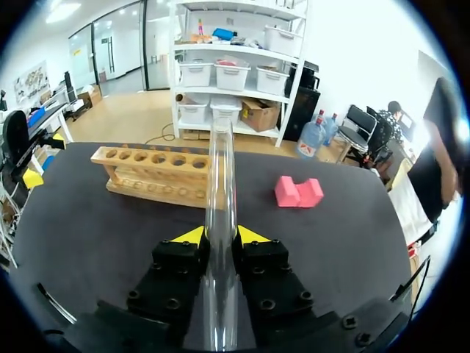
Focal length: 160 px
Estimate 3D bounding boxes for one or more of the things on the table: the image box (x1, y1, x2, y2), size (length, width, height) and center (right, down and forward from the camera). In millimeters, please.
pink foam block: [275, 176, 300, 207], [41, 38, 38], [96, 32, 271] mm

